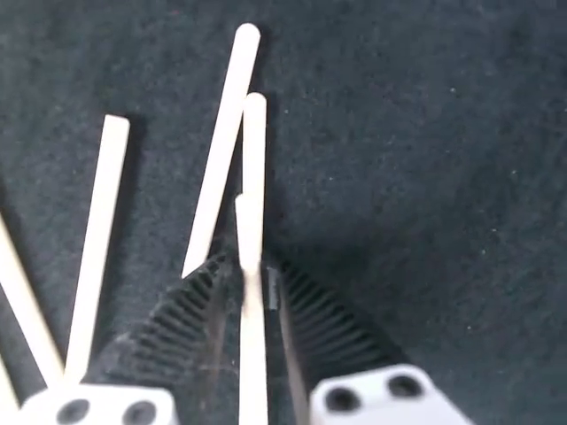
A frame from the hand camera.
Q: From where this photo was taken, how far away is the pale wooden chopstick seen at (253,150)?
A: ~110 mm
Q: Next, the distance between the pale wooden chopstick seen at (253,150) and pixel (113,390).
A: ~65 mm
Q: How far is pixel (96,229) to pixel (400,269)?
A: ~89 mm
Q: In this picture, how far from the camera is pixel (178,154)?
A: ~110 mm
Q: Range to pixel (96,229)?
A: ~113 mm
